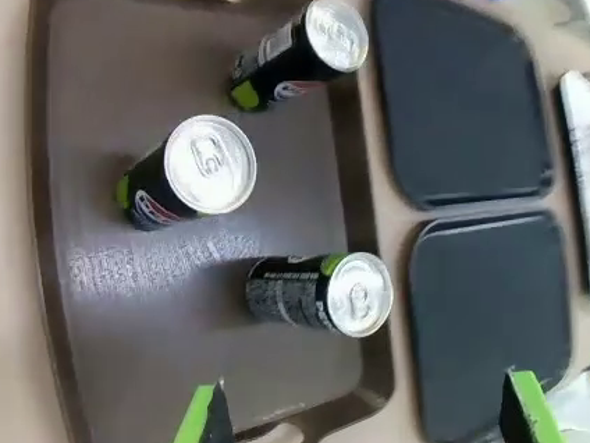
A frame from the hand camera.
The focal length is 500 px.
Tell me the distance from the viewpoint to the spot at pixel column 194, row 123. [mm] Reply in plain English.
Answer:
The distance between the lens and the spot at pixel column 194, row 123 is 257 millimeters.
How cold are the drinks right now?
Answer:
Can't tell temperature from a photo.
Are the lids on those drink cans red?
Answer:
No, the lids are silver.
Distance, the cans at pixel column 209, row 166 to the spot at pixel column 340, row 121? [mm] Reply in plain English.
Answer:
The cans at pixel column 209, row 166 and the spot at pixel column 340, row 121 are 222 millimeters apart.
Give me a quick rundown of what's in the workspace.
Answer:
Three dark drink cans with silver tops and green accents are on a large brown tray. Two smaller dark trays sit to the right of it on a light surface. Bright green-and-black gripper tips show at the bottom edge.
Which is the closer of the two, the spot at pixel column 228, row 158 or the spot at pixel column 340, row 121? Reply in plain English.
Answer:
In this photo, of the spot at pixel column 228, row 158 and the spot at pixel column 340, row 121, the one closer to the camera is the spot at pixel column 228, row 158.
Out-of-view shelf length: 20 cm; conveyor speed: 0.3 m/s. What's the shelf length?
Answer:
20 cm
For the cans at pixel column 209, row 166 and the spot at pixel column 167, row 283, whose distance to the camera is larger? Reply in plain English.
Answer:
Measured from the camera, the farther of the cans at pixel column 209, row 166 and the spot at pixel column 167, row 283 is the spot at pixel column 167, row 283.
